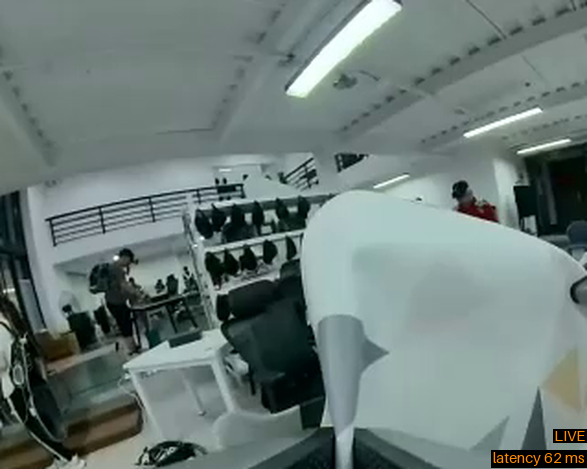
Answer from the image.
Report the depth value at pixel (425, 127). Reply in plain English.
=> It's roughly 4.6 metres from the lens.
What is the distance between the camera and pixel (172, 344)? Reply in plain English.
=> It's about 1.9 metres away.
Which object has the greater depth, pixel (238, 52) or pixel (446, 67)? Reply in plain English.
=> My answer is pixel (446, 67).
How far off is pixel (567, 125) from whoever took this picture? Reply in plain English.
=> The depth is 4.3 metres.
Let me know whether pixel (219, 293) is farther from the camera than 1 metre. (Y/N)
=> Y
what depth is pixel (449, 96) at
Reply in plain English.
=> Depth: 3.5 metres.
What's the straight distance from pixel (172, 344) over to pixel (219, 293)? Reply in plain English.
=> Best guess: 0.9 metres.
